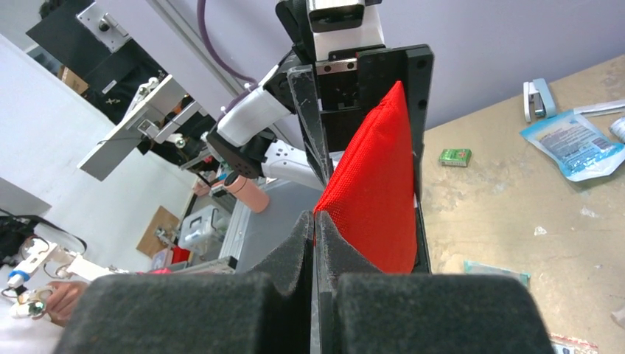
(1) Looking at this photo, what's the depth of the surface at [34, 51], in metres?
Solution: 2.251
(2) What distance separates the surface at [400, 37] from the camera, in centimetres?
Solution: 66.4
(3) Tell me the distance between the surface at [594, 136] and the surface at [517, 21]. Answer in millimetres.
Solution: 264
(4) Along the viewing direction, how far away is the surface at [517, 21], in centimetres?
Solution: 61.5
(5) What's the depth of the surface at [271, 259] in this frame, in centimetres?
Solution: 8.8
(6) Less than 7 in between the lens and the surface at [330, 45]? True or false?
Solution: false
